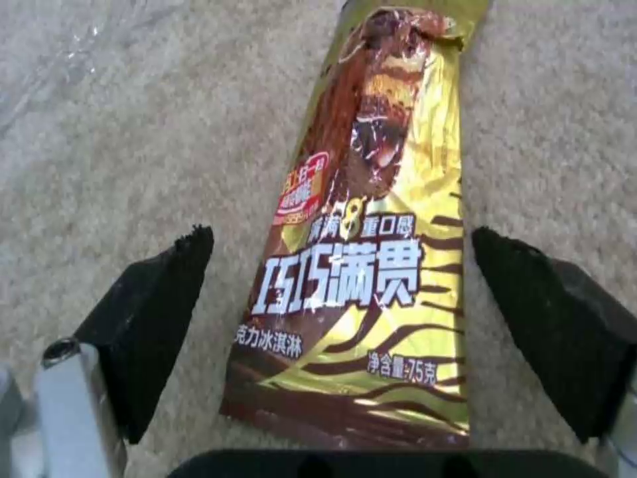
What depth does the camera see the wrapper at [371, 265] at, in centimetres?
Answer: 10.0 cm
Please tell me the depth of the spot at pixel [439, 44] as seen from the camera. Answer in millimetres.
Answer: 125 mm
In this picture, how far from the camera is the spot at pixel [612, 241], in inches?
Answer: 4.2 in
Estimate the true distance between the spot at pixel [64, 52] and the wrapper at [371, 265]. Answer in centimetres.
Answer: 22.0 cm
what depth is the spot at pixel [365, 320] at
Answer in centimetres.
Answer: 9.5 cm
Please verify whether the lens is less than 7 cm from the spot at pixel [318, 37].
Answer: no
